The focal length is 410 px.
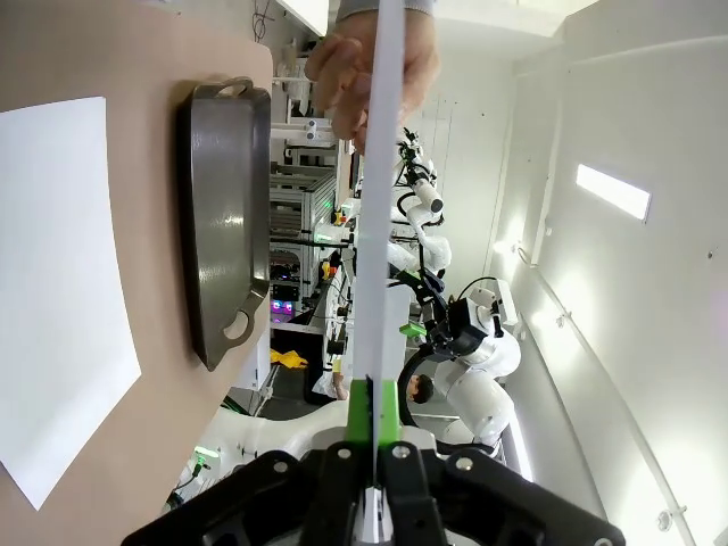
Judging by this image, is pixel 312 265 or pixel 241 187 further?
pixel 312 265

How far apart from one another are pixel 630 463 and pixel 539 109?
3.22 metres

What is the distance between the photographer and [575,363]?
2.84 m

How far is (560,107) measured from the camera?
122.92 inches

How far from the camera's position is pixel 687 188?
1663mm

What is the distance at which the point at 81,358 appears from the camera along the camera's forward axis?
0.30 m

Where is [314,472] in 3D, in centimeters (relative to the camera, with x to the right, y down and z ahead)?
(-1.2, 5.0, 9.6)

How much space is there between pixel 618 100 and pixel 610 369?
1.85 metres

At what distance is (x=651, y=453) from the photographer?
5.852ft

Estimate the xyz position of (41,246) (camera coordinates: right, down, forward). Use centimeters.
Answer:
(-24.5, -2.4, 24.4)

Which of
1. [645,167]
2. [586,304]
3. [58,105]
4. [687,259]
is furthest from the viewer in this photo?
[586,304]

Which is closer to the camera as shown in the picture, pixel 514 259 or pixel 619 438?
pixel 619 438

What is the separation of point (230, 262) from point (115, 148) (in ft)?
1.11

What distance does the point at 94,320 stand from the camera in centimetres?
32.2

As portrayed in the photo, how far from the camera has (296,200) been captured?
2057 mm

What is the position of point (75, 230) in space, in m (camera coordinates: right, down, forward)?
(-0.240, -0.039, 0.283)

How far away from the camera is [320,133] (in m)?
1.95

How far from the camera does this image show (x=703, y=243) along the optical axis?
61.42 inches

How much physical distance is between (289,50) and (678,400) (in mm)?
4153

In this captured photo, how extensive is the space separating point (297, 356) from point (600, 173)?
2505 millimetres

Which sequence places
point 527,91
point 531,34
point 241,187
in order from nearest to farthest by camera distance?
point 241,187
point 531,34
point 527,91

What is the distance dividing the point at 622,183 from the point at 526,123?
1884 millimetres
